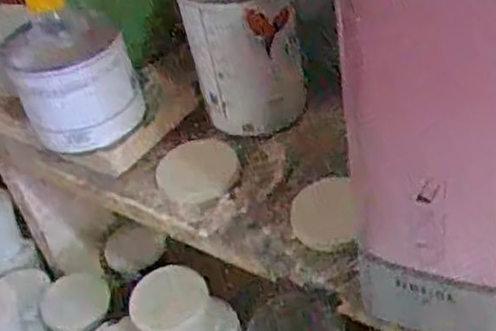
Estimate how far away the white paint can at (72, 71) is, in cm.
54.8
